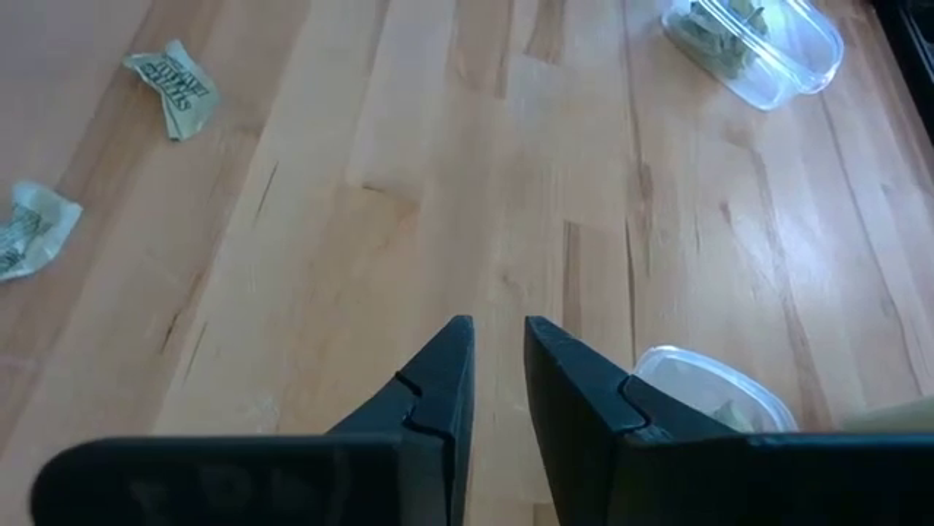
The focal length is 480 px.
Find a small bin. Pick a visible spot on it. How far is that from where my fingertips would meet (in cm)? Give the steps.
Where the fingertips would meet: pixel (510, 341), depth ≈ 10.9 cm
Small bin: pixel (766, 43), depth ≈ 36.2 cm
Forward = object depth − fingertip depth = 36.2 − 10.9 = 25.3 cm
Right of the fingertips ≈ 22.2 cm
Down from the fingertips ≈ -18.5 cm
Straight-line distance = √(forward² + right² + down²) = √(25.3² + 22.2² + (-18.5)²) = 38.4 cm
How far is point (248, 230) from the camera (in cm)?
22.8
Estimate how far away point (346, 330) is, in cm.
22.3
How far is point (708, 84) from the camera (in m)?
0.392
